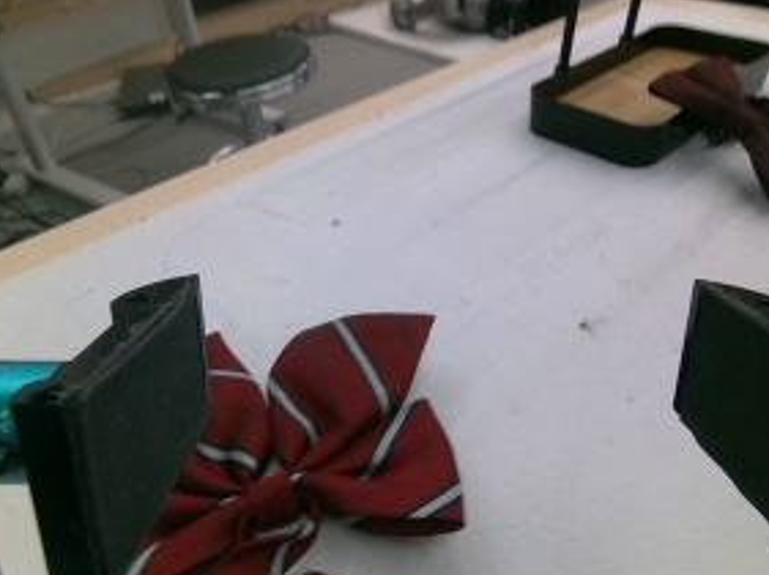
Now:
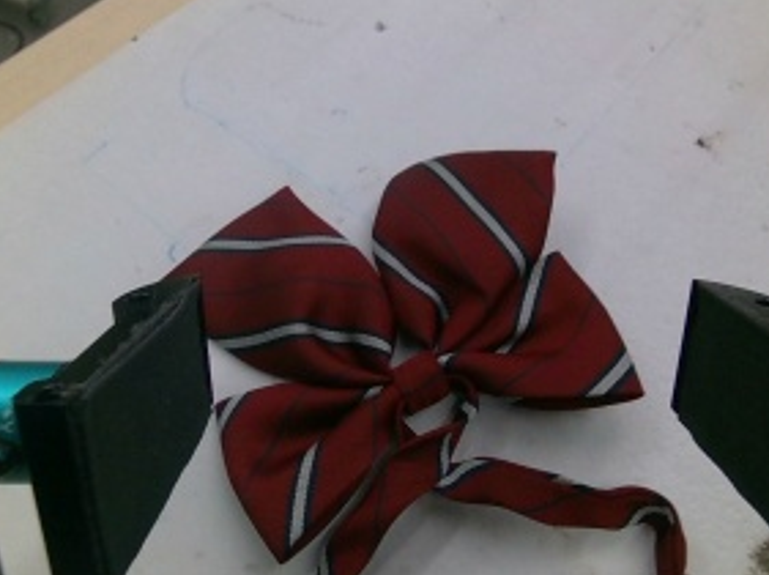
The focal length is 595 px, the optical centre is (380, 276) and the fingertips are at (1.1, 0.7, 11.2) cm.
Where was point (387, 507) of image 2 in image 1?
out of view
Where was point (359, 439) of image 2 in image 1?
[198, 539]
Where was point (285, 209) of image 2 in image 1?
[210, 348]
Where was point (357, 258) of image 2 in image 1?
[253, 391]
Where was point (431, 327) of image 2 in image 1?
[296, 450]
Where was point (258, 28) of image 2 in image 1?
[239, 218]
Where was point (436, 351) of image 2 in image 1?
[293, 470]
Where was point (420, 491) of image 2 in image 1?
out of view
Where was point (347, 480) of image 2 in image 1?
[173, 573]
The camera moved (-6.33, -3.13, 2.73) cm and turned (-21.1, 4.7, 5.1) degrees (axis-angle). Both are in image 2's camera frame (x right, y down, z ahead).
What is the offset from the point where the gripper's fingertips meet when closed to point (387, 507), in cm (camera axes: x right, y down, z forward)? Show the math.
Same point in image 1: out of view, so can't triangulate
Depth by eye ~ 16.7 cm
Right of the camera = (x - centre x) * depth / focal length = (387 - 380) * 16.7 / 595 = 0.2 cm
Down from the camera = (y - centre y) * depth / focal length = (507 - 276) * 16.7 / 595 = 6.5 cm
Offset = (right, down, depth) - fingertips = (0.2, 6.5, 16.7) - (1.1, 0.7, 11.2) = (-0.9, 5.8, 5.5) cm
Between the fingers? no
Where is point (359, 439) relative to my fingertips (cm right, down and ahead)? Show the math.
Same point in image 1: (198, 539)
Lens distortion: small
With the camera's turn undone = (198, 539) rotated by (21.1, -4.7, -5.1) degrees = (175, 324)
Disparity in x = 175 - 359 = -184 px
Pixels from centre = 175 - 380 = -205 px
Depth = (focal length * move right - pixels from centre * move ahead) / disparity = (595 * (-6.33) - (-205) * 2.73) / (-184) = (-3766.35 - (-559.65)) / (-184) = -3206.7 / (-184) = 17.4 cm
Right of the camera = (x - centre x) * depth / focal length = (359 - 380) * 17.4 / 595 = -0.6 cm
Down from the camera = (y - centre y) * depth / focal length = (439 - 276) * 17.4 / 595 = 4.8 cm
Offset = (right, down, depth) - fingertips = (-0.6, 4.8, 17.4) - (1.1, 0.7, 11.2) = (-1.7, 4.1, 6.2) cm
Between the fingers? no
